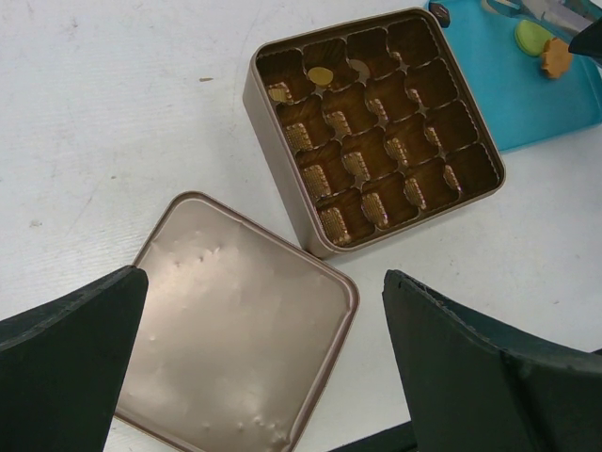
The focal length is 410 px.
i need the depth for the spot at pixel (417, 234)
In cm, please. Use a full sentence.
The distance from the camera to the spot at pixel (417, 234) is 39.9 cm.

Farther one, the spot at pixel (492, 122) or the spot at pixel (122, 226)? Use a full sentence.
Depth comparison of the spot at pixel (492, 122) and the spot at pixel (122, 226): the farther is the spot at pixel (492, 122).

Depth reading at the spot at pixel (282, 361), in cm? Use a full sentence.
The spot at pixel (282, 361) is at a depth of 34.3 cm.

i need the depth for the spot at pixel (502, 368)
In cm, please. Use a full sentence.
From the lens, the spot at pixel (502, 368) is about 7.2 cm away.

